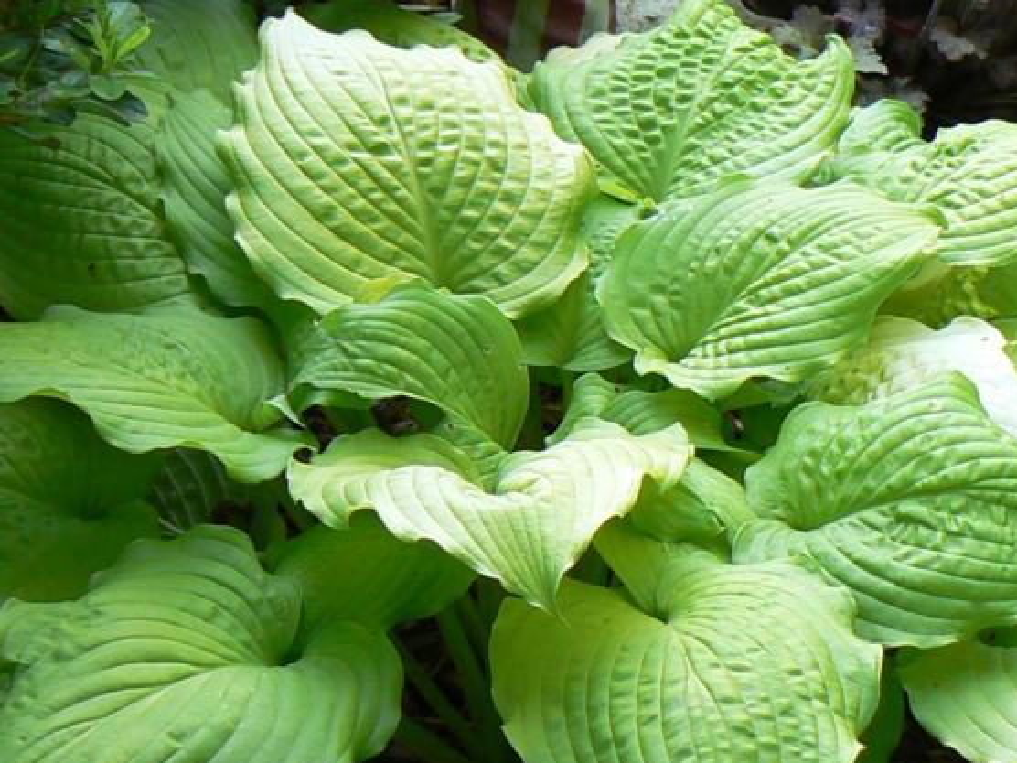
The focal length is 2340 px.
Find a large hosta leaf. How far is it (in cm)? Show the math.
Pixel: (494, 494)
Endpoints: (297, 494), (677, 476)
Size in pixels = √((677 − 297)² + (494 − 476)²) = 380 px
Real size ≈ 17.1 cm
Distance from the camera = focal length × real size ÷ size in pixels = 2340 × 17.1 ÷ 380 = 105.3 cm
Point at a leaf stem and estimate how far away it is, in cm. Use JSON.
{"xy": [474, 688], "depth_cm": 125.1}
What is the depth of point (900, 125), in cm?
140.1
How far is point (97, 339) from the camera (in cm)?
116.4
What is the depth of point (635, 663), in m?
1.074
